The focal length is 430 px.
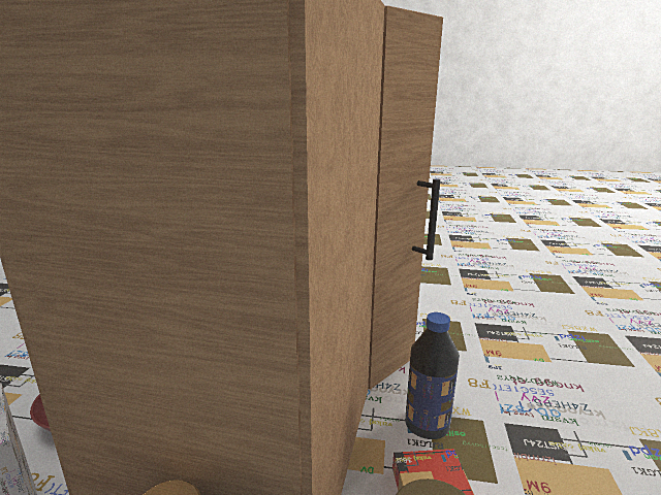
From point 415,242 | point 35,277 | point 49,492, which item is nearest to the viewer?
point 35,277

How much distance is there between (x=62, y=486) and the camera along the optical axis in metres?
0.520

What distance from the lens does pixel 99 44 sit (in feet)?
0.856

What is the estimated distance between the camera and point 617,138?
2.426 m

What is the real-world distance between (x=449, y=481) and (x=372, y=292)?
0.837ft

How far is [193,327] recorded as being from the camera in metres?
0.320

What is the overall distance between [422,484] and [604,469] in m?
0.297

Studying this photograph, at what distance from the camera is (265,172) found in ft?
0.863

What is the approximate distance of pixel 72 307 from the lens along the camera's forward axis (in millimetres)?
344

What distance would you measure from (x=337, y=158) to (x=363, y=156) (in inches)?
4.67

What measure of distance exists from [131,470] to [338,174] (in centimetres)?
33.4

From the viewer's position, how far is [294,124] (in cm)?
25.2

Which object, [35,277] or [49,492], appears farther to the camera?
[49,492]

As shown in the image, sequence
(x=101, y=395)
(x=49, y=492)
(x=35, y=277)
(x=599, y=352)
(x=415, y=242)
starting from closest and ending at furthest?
(x=35, y=277) < (x=101, y=395) < (x=49, y=492) < (x=415, y=242) < (x=599, y=352)

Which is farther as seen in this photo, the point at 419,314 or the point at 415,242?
the point at 419,314

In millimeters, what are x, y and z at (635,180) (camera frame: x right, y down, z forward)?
(1593, -348, 2228)

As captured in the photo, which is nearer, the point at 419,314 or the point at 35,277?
the point at 35,277

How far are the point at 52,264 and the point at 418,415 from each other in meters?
0.474

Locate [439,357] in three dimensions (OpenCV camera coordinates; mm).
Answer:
(140, 142, 550)

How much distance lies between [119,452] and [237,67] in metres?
0.357

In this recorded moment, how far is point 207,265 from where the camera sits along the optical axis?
29.8cm

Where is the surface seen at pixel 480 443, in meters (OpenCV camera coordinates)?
(0.206, 0.269, 0.584)

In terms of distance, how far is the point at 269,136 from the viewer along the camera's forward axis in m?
0.254
